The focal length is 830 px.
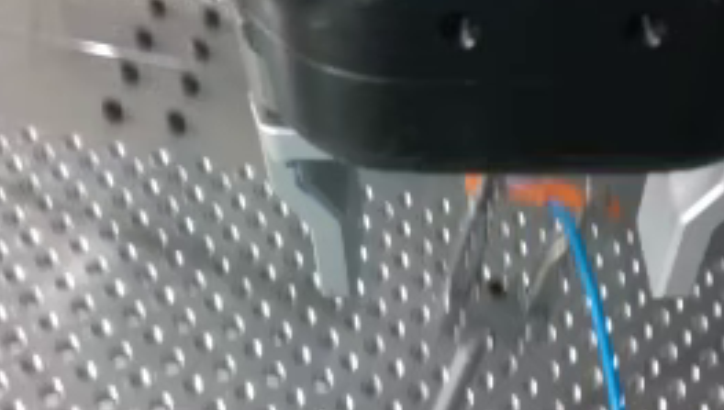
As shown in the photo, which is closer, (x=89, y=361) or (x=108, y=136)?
(x=89, y=361)

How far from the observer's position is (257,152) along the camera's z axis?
1.410 feet

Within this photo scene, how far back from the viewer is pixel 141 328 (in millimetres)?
348

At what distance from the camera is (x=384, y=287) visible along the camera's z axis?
1.257ft

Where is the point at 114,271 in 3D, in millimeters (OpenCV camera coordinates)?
(-104, 28, 366)

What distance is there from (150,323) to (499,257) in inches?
6.54

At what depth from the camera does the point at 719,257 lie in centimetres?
43.0

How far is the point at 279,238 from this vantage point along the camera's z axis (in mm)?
394

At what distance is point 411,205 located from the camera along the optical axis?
42.2 centimetres

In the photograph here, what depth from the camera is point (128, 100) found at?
44.1 cm

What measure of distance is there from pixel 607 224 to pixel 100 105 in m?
0.27

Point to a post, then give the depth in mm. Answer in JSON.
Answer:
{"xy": [455, 386], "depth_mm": 259}

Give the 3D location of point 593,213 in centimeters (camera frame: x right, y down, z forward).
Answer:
(12.3, 0.4, 43.5)

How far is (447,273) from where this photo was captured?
39.3 centimetres

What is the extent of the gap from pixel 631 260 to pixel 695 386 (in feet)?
0.25

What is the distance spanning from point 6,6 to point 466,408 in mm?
328

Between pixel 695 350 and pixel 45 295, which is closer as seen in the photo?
pixel 45 295

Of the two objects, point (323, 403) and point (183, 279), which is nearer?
point (323, 403)
